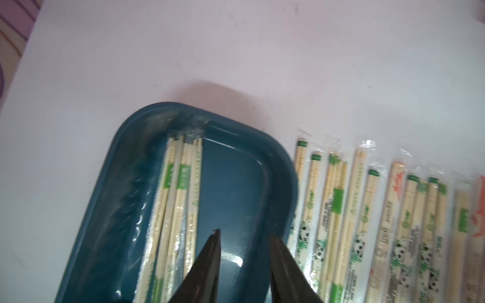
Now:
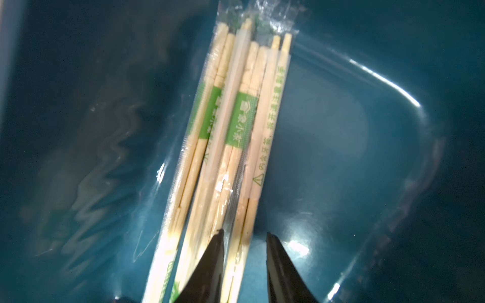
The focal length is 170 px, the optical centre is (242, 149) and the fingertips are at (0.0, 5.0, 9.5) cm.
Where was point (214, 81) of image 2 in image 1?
[169, 161]
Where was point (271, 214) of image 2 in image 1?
[204, 220]
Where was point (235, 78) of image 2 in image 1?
[178, 159]
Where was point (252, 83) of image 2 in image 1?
[186, 159]
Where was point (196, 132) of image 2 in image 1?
[162, 185]
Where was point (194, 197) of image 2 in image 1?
[164, 218]
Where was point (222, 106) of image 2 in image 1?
[174, 171]
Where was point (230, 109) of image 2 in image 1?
[178, 172]
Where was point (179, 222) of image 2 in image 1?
[157, 234]
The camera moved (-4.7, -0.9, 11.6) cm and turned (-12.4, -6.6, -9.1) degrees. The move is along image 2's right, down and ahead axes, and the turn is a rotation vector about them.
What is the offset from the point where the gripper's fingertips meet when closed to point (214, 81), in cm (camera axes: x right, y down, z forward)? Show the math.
Same point in image 1: (169, 161)
Lens distortion: small, but non-square pixels can throw off triangulation
Estimated depth: about 9.0 cm
Right of the camera: about -1.5 cm
Down from the camera: about -3.4 cm
From the fingertips = (right, down, depth) - fingertips = (-1.5, -3.4, 9.0) - (0.0, 5.0, 9.5) = (-1.5, -8.4, -0.5) cm
Between the fingers? no
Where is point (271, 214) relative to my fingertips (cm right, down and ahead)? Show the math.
Same point in image 1: (204, 220)
Lens distortion: small
Corrected for the turn = (204, 220) rotated by (12.4, 6.6, 9.1) degrees = (219, 174)
Shift in x = 219 - 271 = -52 px
Pixels from centre = 219 - 242 = -23 px
Depth = (focal length * move right - pixels from centre * move ahead) / shift = (170 * (-4.7) - (-23) * 11.6) / (-52) = (-799 - (-266.8)) / (-52) = -532.2 / (-52) = 10.2 cm
Right of the camera: about 1.7 cm
Down from the camera: about 3.7 cm
From the fingertips = (right, down, depth) - fingertips = (1.7, 3.7, 10.2) - (0.0, 5.0, 9.5) = (1.7, -1.3, 0.7) cm
Between the fingers? maybe
